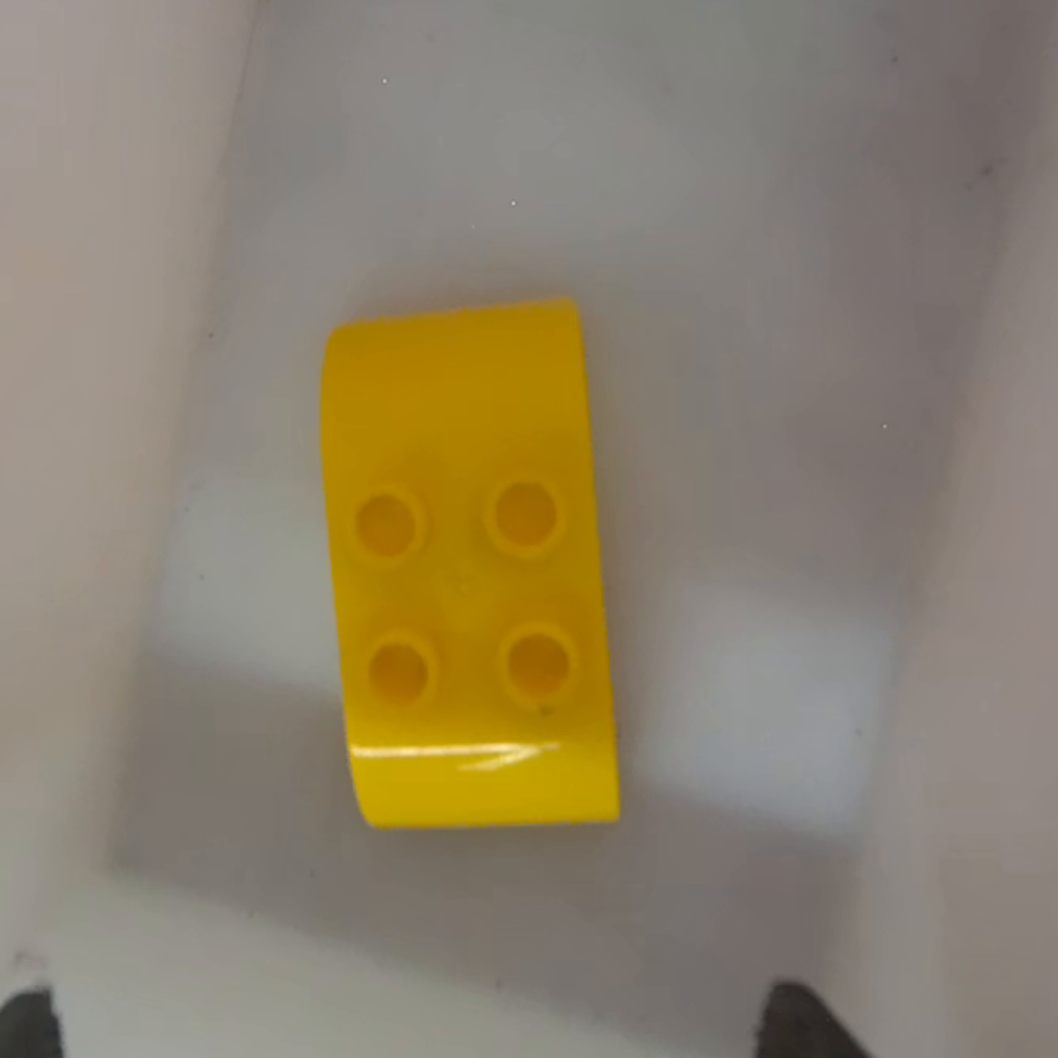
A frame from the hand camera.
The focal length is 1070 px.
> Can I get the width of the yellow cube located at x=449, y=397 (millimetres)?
31
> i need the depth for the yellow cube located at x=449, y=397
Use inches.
4.9
